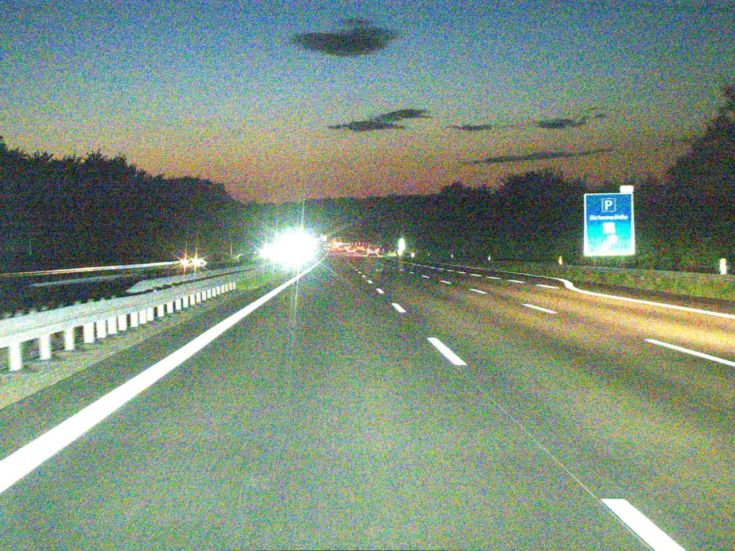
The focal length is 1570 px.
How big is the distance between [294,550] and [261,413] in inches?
262

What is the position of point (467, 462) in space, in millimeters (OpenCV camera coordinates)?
(728, 1354, 11487)

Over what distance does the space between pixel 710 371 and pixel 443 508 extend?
37.1 feet

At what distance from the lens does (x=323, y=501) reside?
968 cm

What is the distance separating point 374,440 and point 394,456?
801 millimetres

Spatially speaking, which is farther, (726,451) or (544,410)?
(544,410)

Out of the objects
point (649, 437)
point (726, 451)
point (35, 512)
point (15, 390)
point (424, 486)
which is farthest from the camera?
point (15, 390)

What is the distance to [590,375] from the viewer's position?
19.3m

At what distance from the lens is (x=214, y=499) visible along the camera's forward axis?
966 cm

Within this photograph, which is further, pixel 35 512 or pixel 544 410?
pixel 544 410

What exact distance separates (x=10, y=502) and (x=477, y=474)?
3.18 meters

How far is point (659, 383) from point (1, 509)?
1095 centimetres

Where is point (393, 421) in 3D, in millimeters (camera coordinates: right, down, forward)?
(230, 1291, 14019)

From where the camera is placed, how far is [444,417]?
14423mm

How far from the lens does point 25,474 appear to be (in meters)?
10.7

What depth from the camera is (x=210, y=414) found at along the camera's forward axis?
14496 mm

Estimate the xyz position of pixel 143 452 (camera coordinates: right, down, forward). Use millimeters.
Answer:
(-1677, 1316, 11759)

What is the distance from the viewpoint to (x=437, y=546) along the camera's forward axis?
26.9ft

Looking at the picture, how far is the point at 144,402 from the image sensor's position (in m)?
15.8

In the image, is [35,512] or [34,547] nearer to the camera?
[34,547]

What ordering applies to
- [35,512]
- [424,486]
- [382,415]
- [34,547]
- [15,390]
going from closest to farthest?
[34,547] < [35,512] < [424,486] < [382,415] < [15,390]

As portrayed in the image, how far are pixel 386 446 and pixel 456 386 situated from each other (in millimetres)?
5372

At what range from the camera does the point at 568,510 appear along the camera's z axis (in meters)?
9.37
